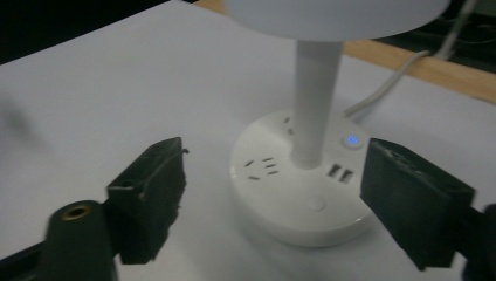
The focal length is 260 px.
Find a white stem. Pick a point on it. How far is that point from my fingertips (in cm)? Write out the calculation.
Where the fingertips would meet: at (267, 155), depth: about 11.2 cm
White stem: at (317, 54), depth: about 12.3 cm
Ahead = object depth - fingertip depth = 12.3 - 11.2 = 1.1 cm
Right of the fingertips: about 2.5 cm
Down from the fingertips: about -4.8 cm
Distance = sqrt(ahead^2 + right^2 + down^2) = sqrt(1.1^2 + 2.5^2 + (-4.8)^2) = 5.5 cm
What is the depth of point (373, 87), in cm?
29.0
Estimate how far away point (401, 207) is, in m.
0.078
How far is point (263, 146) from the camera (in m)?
0.202
